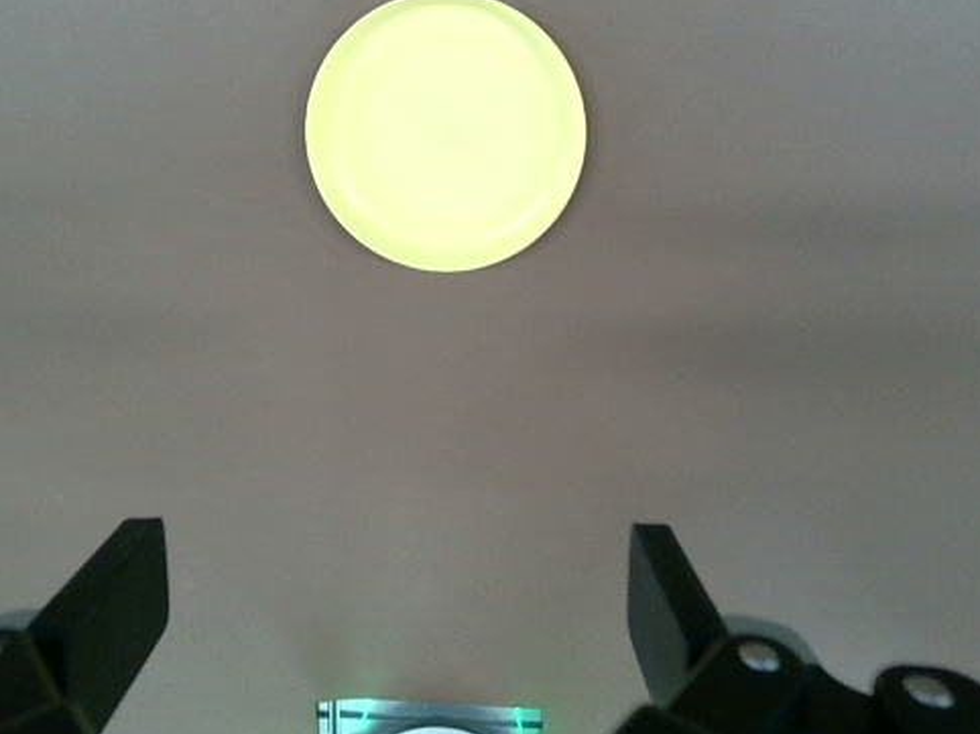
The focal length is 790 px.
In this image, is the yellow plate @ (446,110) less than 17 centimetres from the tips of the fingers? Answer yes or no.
No.
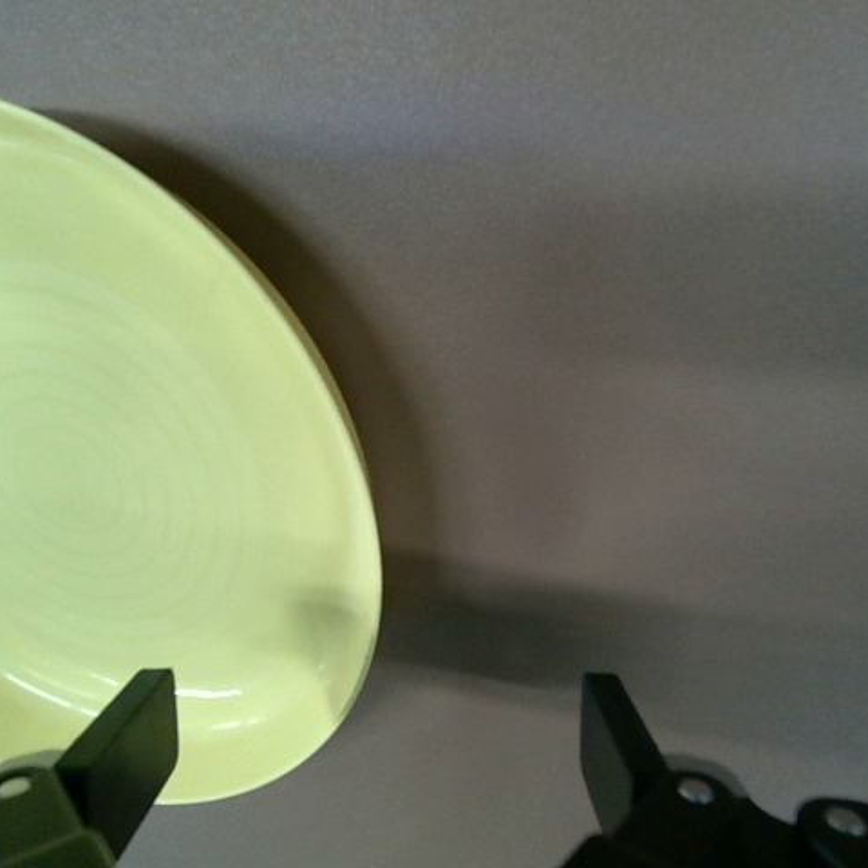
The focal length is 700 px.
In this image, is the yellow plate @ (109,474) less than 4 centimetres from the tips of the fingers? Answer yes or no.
No.
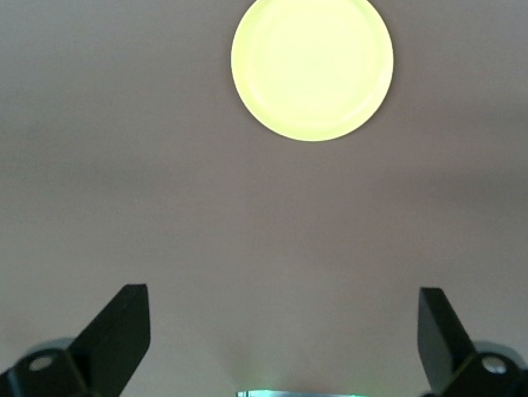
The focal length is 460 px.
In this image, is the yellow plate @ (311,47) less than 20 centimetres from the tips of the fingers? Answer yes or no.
No.
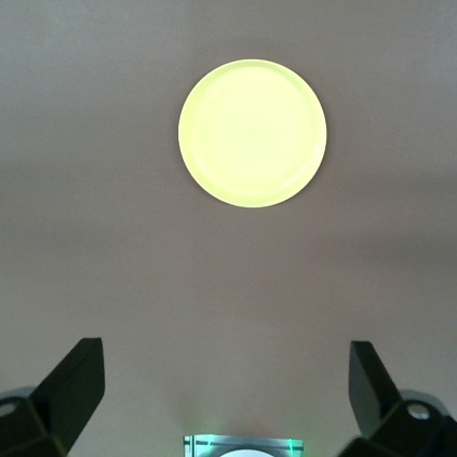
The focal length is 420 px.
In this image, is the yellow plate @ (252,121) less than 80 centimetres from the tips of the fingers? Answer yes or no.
Yes.
